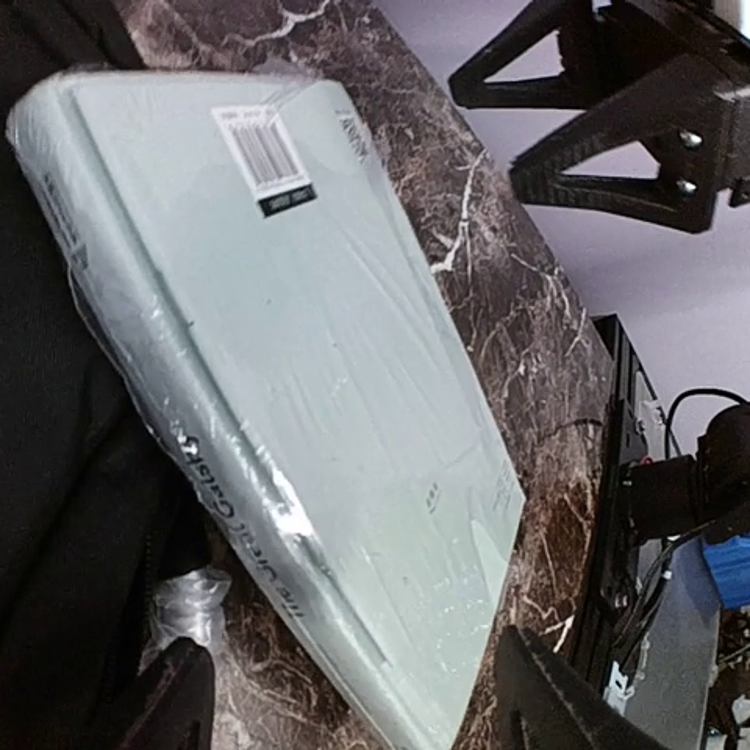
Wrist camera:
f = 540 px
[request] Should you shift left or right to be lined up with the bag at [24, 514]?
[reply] Pretty sure it's left.
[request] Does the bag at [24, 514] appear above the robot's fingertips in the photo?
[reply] Yes.
